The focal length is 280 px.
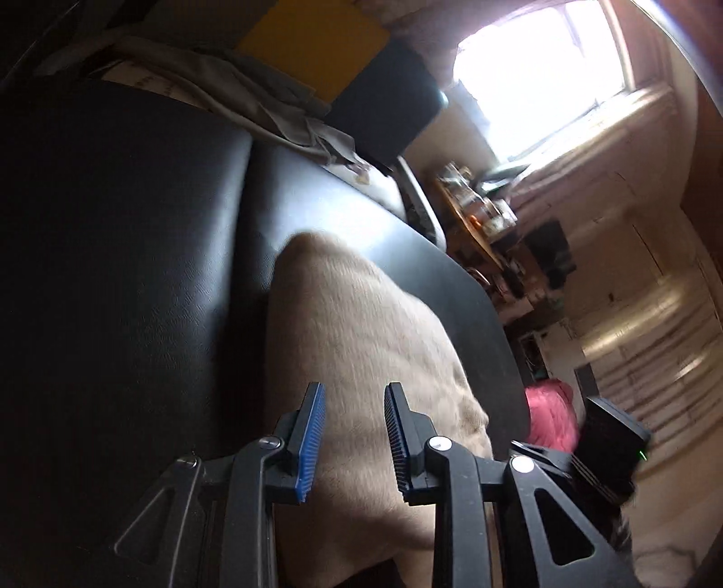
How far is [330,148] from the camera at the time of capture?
66.2cm

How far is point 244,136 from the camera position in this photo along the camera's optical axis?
1.115 ft

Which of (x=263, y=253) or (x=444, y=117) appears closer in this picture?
(x=263, y=253)

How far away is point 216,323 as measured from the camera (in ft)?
0.683

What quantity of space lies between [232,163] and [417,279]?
386 millimetres

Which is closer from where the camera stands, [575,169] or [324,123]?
[324,123]

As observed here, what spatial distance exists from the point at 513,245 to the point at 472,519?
2390 mm

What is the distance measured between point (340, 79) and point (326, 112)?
12.9cm

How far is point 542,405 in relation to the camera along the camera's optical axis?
979 mm

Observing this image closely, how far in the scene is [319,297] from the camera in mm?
210

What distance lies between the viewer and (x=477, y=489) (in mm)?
60

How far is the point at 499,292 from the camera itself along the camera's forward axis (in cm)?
176.6

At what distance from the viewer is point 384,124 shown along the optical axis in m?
0.833

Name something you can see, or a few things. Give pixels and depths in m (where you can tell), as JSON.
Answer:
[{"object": "crumpled grey-beige cloth", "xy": [252, 99], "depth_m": 0.502}, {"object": "dark cushion", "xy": [388, 109], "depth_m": 0.792}, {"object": "yellow panel", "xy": [307, 45]}, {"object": "cluttered shelf", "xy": [479, 213], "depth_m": 1.339}, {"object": "folded cream knit sweater", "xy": [361, 325], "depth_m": 0.216}]

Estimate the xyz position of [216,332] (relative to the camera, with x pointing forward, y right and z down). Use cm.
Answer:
(20.4, -11.2, 1.4)

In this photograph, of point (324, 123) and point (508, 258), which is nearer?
point (324, 123)

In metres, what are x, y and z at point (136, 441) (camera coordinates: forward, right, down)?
(0.123, -0.140, 0.081)

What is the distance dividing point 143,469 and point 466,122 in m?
1.674
